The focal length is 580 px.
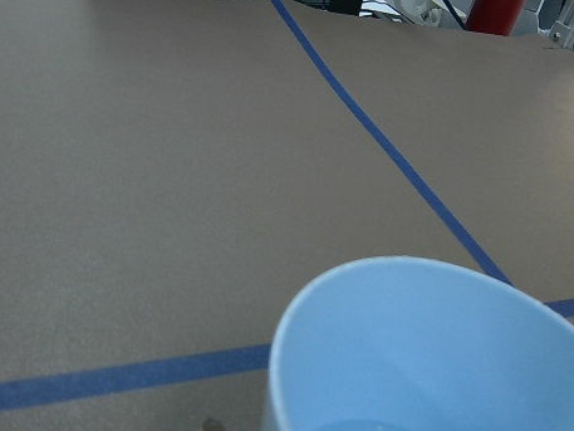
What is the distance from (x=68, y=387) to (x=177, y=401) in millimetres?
33

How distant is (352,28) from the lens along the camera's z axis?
1.781 ft

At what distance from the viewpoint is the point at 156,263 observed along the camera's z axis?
0.235m

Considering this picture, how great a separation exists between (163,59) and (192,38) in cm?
5.2

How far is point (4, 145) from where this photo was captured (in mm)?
274

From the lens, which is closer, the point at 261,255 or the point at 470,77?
the point at 261,255

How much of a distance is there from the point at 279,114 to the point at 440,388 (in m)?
0.219

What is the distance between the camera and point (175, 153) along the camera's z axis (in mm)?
301

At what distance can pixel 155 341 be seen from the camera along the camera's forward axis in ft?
0.674

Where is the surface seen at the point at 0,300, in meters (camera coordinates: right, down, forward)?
(-0.097, 0.029, 0.205)

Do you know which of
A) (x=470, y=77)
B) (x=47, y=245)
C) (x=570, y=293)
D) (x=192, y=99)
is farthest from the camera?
(x=470, y=77)

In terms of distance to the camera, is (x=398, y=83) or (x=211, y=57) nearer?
(x=211, y=57)

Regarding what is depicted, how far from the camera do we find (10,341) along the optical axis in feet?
0.635

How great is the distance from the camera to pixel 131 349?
0.201 metres

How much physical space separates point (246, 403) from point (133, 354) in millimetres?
41

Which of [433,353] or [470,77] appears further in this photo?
[470,77]

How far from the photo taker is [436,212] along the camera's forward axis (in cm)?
31.3

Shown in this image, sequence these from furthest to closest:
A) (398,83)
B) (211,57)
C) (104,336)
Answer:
(398,83), (211,57), (104,336)

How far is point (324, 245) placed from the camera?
269 mm

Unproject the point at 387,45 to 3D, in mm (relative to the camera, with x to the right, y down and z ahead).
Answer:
(92, -156, 522)

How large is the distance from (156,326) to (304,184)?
12.3 cm

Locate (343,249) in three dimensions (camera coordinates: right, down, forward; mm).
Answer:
(26, 16, 269)

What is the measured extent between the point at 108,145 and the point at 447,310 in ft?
0.627
